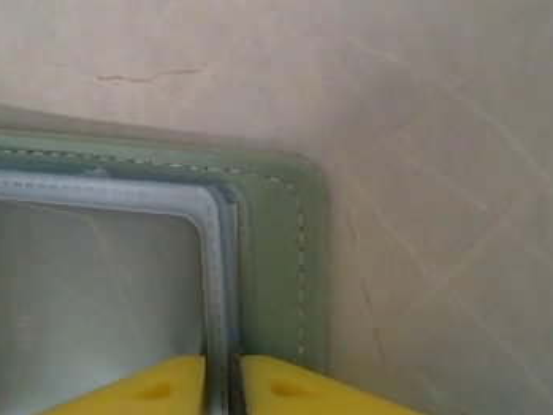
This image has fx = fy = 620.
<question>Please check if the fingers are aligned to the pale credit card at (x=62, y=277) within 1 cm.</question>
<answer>no</answer>
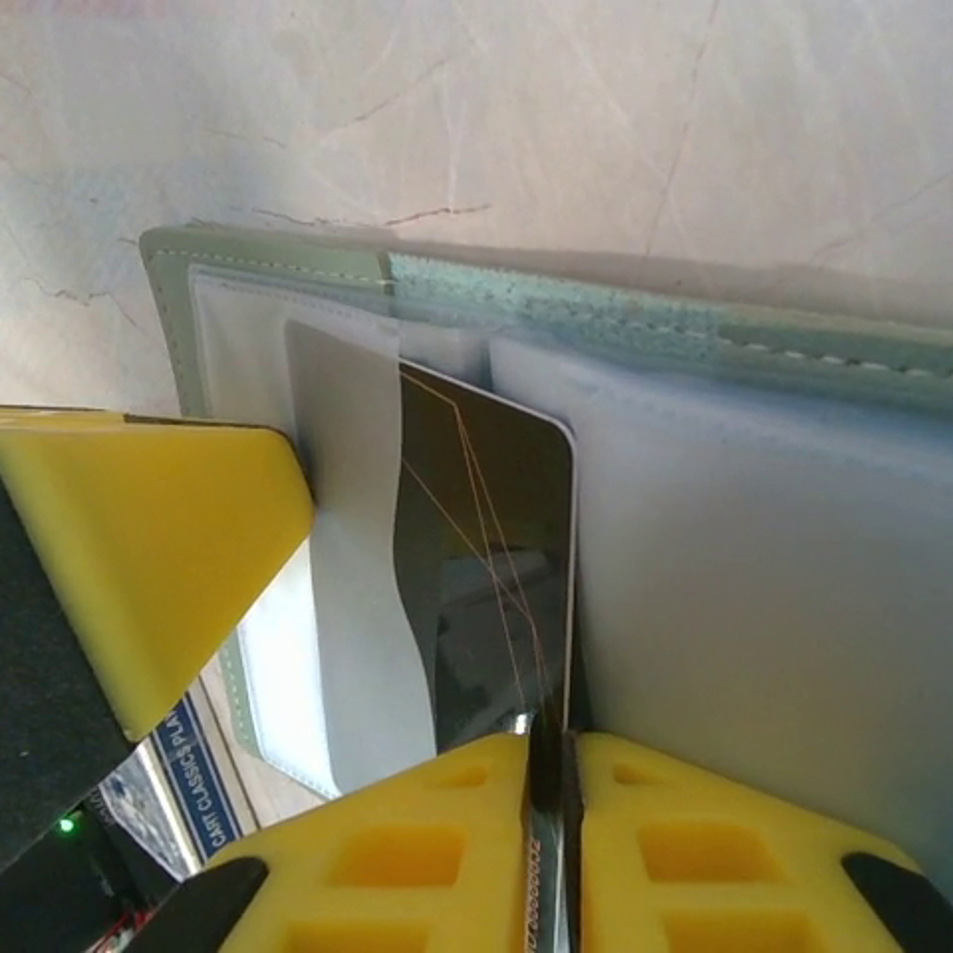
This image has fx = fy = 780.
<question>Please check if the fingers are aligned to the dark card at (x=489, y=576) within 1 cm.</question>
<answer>no</answer>
